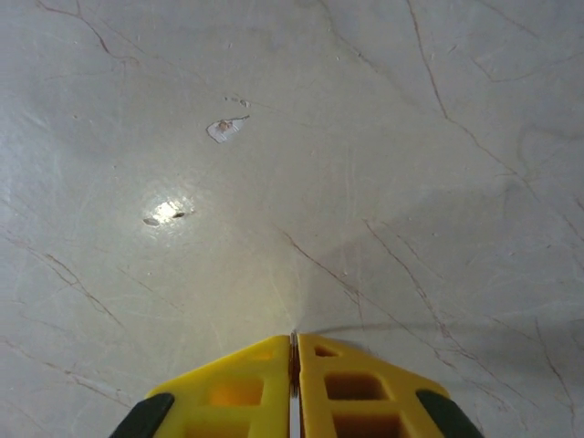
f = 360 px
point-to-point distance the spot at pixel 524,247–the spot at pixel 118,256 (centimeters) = 11.3
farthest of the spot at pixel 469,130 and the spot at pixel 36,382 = spot at pixel 36,382
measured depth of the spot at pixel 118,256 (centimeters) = 10.9
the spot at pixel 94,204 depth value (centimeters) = 10.6
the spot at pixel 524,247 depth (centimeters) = 8.8
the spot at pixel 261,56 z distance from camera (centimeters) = 8.8
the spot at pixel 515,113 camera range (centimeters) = 8.2
